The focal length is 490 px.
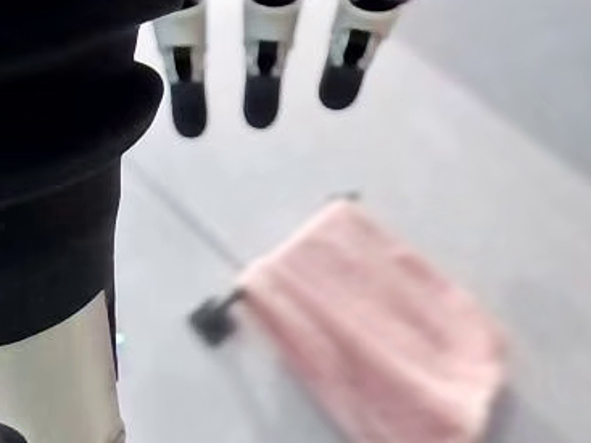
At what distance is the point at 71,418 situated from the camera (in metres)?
0.108

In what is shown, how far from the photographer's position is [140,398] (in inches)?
23.16

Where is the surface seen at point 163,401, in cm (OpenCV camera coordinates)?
(-16.1, 21.7, 59.7)

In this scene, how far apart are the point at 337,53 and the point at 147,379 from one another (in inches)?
21.44

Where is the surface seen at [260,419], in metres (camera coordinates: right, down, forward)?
(-0.046, 0.243, 0.625)

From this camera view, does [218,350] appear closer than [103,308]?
No

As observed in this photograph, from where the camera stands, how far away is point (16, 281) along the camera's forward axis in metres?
0.060

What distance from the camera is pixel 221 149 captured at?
0.896m

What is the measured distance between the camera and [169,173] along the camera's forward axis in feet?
2.672

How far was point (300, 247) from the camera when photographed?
0.756 meters

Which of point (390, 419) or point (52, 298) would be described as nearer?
point (52, 298)

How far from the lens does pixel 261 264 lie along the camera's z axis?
70.9 cm

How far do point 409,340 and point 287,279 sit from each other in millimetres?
190

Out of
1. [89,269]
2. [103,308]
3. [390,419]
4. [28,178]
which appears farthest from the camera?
[390,419]

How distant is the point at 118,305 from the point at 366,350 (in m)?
0.331

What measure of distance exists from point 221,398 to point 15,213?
614 millimetres

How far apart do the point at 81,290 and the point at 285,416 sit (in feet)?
2.017

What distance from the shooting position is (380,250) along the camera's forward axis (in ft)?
2.675

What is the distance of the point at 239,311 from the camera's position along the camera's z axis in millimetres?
699

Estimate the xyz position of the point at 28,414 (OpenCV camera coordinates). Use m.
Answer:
(-0.057, 0.041, 0.102)

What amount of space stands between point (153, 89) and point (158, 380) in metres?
0.597

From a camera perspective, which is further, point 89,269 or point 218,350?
point 218,350

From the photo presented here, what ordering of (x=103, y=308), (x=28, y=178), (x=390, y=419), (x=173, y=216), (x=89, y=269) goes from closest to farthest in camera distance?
(x=28, y=178) → (x=89, y=269) → (x=103, y=308) → (x=390, y=419) → (x=173, y=216)
